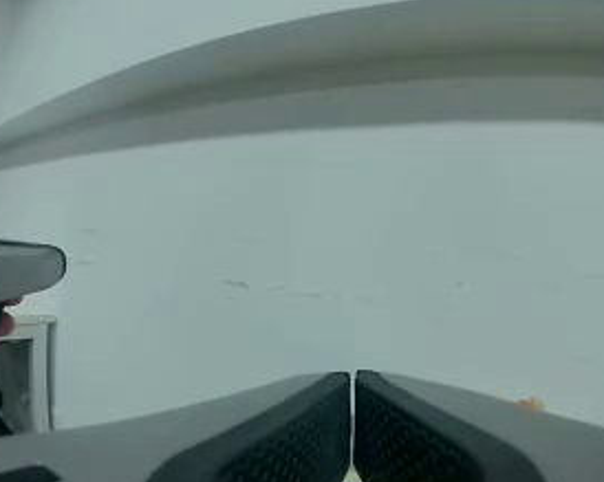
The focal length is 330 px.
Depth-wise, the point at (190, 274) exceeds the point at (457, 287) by 262 millimetres.
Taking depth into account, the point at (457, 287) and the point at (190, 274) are 590 millimetres apart.
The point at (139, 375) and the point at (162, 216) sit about 425 millimetres from each other.
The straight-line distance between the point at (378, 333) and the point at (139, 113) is 939 millimetres.
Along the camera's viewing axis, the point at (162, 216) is 858 millimetres out.
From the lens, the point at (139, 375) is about 845 millimetres away.
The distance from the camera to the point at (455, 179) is 545 millimetres.
